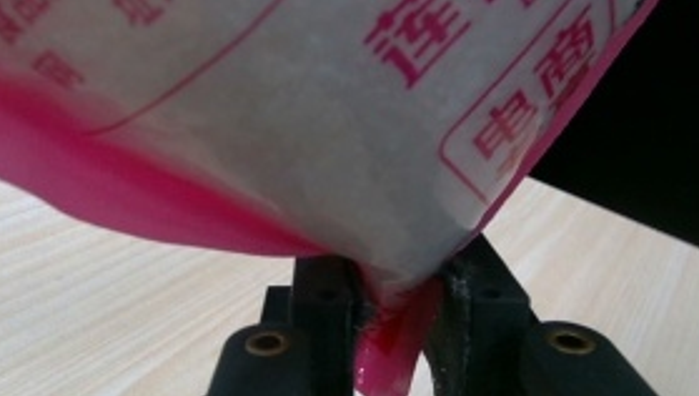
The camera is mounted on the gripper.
Which has more distance from the camera: point <106, 314> or point <289, 357>? -> Point <106, 314> sits farther back.
Point <442, 332> — depth (inches)? -> Its depth is about 3.4 inches.
Give me the depth of point <537, 281>. (Unit: inches) -> Point <537, 281> sits about 9.4 inches away.
Identify the one closer to the camera: point <206, 364> or point <514, 327>. -> That's point <514, 327>.
